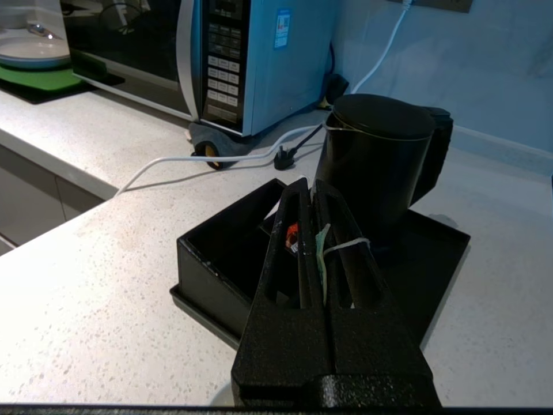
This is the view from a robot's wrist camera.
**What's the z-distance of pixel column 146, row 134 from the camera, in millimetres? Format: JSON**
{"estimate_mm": 732}

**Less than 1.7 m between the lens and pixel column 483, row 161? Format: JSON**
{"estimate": true}

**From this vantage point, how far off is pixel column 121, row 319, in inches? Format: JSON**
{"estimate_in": 15}

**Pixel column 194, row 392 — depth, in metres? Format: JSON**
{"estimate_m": 0.33}

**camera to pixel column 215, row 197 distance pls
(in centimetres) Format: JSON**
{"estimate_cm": 58}

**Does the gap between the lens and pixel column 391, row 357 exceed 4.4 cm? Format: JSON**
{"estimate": true}

